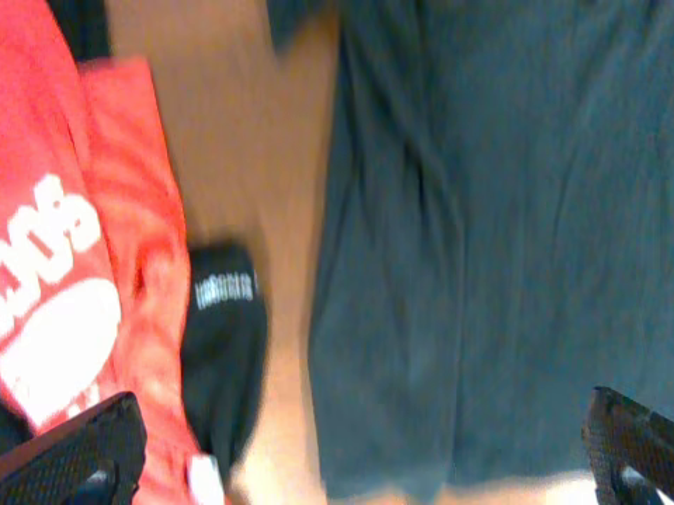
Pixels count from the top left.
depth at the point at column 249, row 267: 40cm
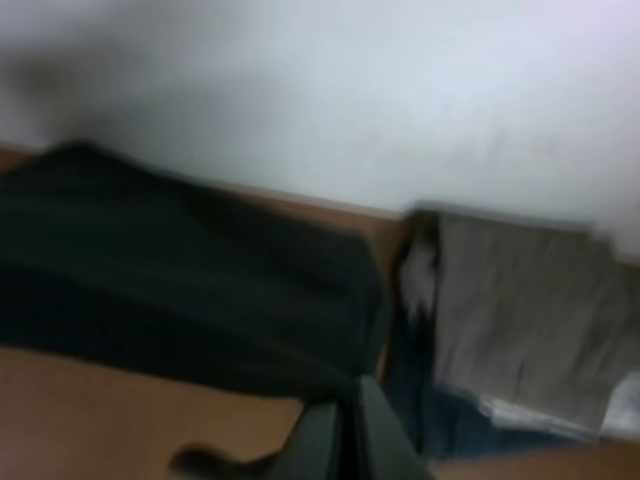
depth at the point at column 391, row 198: 56cm
